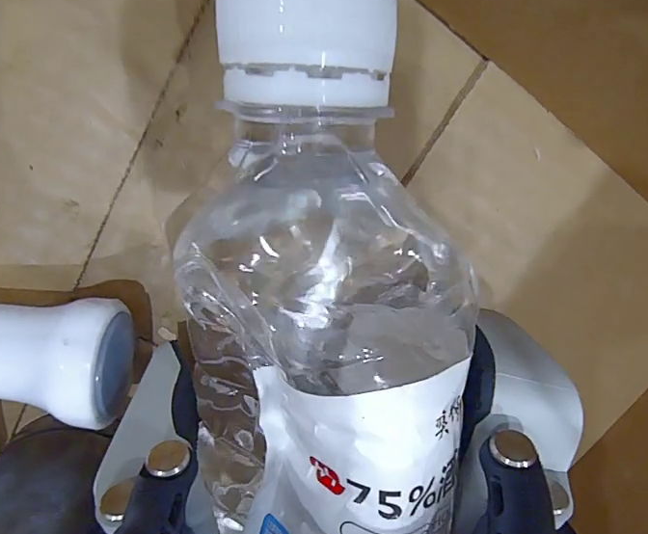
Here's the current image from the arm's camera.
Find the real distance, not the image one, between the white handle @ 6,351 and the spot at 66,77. 6.0 cm
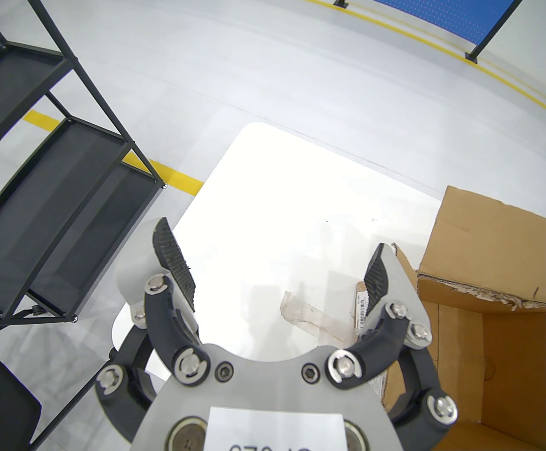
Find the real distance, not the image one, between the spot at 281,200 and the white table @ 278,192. 2.2 cm
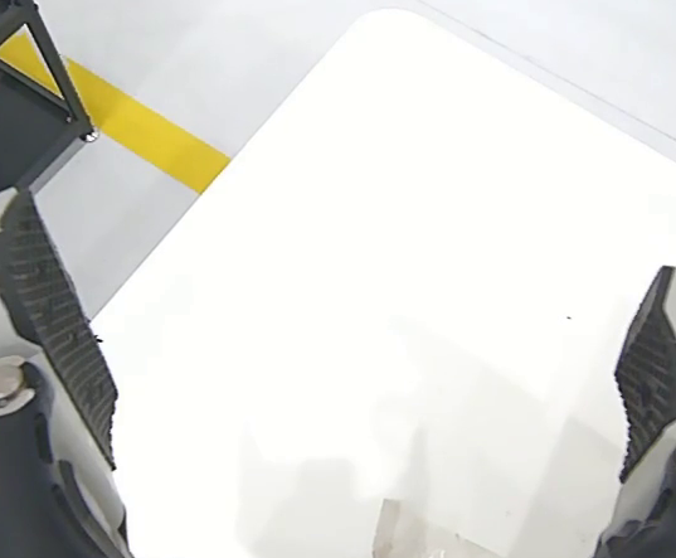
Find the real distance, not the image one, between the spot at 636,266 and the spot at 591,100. 94.5 cm
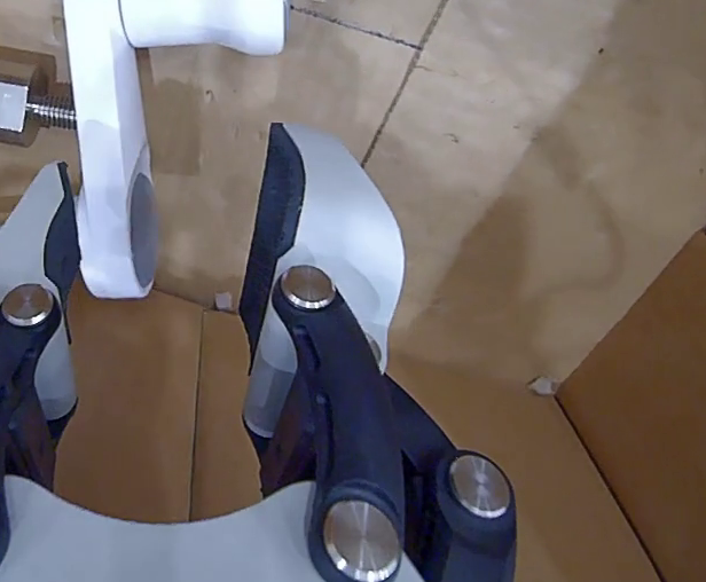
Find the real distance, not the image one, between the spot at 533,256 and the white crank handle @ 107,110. 15.2 cm
